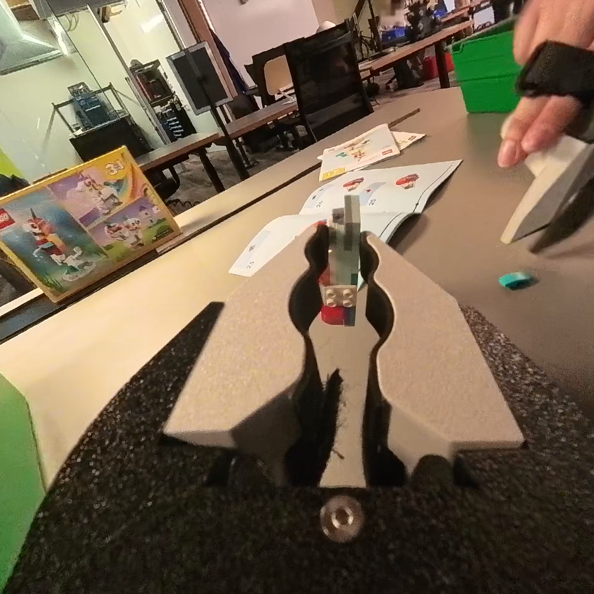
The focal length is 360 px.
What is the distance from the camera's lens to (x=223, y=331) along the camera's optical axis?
0.293 ft

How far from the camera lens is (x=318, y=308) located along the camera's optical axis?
11.1cm

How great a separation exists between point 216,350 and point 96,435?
0.084 feet

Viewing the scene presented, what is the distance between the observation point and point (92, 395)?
1.026ft

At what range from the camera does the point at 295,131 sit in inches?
89.20

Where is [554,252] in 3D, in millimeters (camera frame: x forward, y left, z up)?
(221, -175, 30)

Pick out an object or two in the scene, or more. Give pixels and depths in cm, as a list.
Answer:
- model (341,287): 16.5 cm
- printed box (75,220): 50.9 cm

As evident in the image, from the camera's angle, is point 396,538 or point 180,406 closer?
point 396,538

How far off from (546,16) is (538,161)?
0.263 ft

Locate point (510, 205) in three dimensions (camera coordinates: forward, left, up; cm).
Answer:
(28.4, -18.5, 8.0)

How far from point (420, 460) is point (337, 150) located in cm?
65.1

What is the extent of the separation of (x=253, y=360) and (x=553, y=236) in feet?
0.72

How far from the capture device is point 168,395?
0.249ft

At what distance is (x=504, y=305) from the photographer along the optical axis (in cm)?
20.5

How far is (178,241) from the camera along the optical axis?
0.56m

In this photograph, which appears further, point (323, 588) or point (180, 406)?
point (180, 406)

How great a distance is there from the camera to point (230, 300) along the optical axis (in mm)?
99
